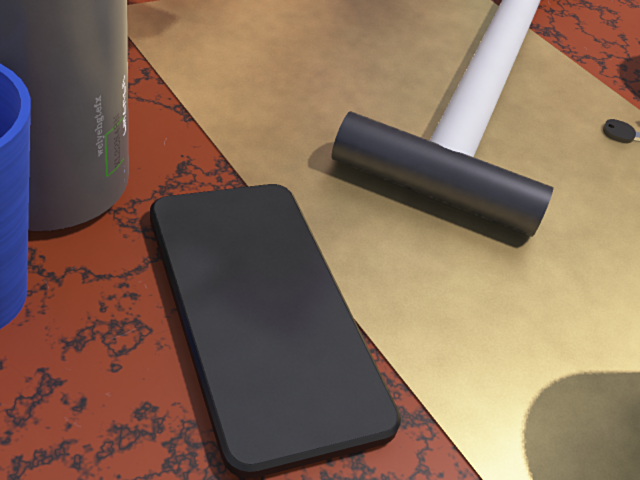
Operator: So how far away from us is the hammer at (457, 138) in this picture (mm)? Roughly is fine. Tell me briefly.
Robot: Estimated at 397mm.
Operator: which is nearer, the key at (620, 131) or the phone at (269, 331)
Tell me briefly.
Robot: I'd say the phone.
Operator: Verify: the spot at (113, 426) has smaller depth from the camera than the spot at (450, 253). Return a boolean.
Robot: true
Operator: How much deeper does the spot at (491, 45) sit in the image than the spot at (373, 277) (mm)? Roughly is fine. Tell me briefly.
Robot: About 122mm.
